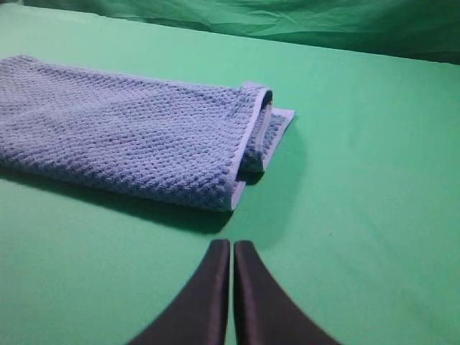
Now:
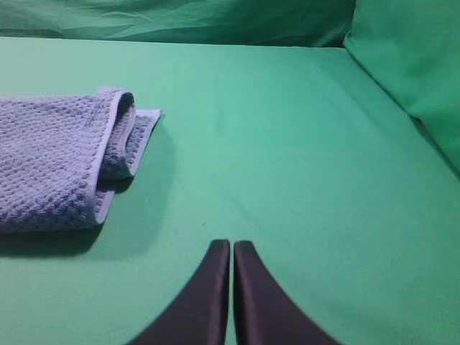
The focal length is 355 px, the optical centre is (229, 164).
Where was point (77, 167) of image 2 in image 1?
[220, 154]
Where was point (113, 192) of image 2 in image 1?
[244, 183]
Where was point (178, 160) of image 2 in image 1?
[308, 164]
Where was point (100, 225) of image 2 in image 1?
[232, 212]
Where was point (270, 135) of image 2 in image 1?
[411, 156]
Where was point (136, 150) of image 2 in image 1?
[268, 147]
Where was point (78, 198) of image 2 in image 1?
[220, 183]
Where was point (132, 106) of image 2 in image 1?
[269, 104]
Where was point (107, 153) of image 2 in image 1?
[247, 145]
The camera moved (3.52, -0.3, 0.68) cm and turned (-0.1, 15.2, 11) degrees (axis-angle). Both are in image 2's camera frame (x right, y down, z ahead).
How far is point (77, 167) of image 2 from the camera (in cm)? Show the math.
In image 1: (220, 154)
Lens distortion: small
Corrected for the turn = (220, 154) rotated by (0.1, -15.2, -11) degrees = (121, 164)
Parallax in x = 121 - 77 = 44 px
Pixels from centre = 121 - 229 = -108 px
Depth = (focal length * move right - pixels from centre * move ahead) / parallax = (355 * 3.52 - (-108) * 0.68) / 44 = (1249.6 - (-73.44)) / 44 = 1323.04 / 44 = 30.1 cm
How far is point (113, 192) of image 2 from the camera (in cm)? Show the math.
In image 1: (244, 183)
Lens distortion: small
Corrected for the turn = (244, 183) rotated by (0.1, -15.2, -11) degrees = (153, 189)
Parallax in x = 153 - 113 = 40 px
Pixels from centre = 153 - 229 = -76 px
Depth = (focal length * move right - pixels from centre * move ahead) / parallax = (355 * 3.52 - (-76) * 0.68) / 40 = (1249.6 - (-51.68)) / 40 = 1301.28 / 40 = 32.5 cm
